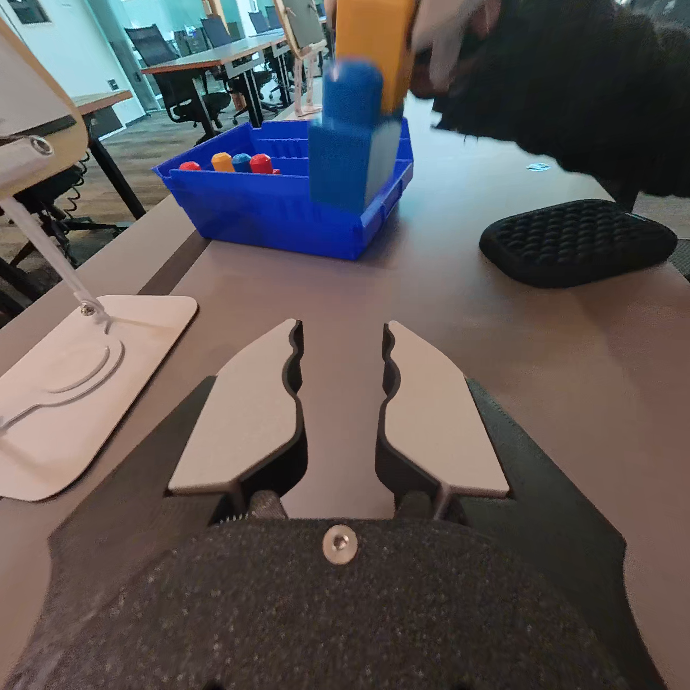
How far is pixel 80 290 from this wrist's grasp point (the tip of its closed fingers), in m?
0.336

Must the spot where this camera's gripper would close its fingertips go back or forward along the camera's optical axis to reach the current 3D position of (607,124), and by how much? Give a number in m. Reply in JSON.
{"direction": "forward", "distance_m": 0.108}

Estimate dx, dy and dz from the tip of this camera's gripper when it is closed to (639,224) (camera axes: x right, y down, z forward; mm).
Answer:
(322, -122, 172)

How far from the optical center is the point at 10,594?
177mm

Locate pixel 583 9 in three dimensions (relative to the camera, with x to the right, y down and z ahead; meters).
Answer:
(0.173, -0.243, 0.210)

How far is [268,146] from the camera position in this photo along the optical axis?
0.499 m

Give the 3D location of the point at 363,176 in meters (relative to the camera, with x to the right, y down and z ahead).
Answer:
(0.009, -0.082, 0.141)

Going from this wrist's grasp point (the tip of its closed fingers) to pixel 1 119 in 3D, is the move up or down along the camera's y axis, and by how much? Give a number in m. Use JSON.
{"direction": "up", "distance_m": 0.155}

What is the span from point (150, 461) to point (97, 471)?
228 millimetres

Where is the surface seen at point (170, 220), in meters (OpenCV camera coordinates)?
(-0.311, -0.222, 0.515)

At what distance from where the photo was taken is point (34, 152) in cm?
21.4

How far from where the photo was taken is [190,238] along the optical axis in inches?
18.14

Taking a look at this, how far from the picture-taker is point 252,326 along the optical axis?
1.023 feet

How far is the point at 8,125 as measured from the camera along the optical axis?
0.701 feet

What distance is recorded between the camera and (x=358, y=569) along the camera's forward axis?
0.046 m

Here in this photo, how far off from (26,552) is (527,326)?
0.418 metres

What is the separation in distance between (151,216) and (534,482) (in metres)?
0.674

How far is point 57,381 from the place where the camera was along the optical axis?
0.273 metres

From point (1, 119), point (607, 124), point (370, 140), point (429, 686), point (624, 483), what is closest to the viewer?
point (429, 686)

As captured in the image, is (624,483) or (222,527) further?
(624,483)

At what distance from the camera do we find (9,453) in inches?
9.37

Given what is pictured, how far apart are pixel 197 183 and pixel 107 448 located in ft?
1.026

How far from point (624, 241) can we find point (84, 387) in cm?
55.1

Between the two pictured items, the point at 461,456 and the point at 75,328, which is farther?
the point at 75,328

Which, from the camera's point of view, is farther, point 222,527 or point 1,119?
point 1,119

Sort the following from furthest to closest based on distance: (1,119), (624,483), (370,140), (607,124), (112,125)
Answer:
1. (112,125)
2. (607,124)
3. (1,119)
4. (624,483)
5. (370,140)

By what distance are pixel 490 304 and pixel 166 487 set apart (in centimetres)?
30.4
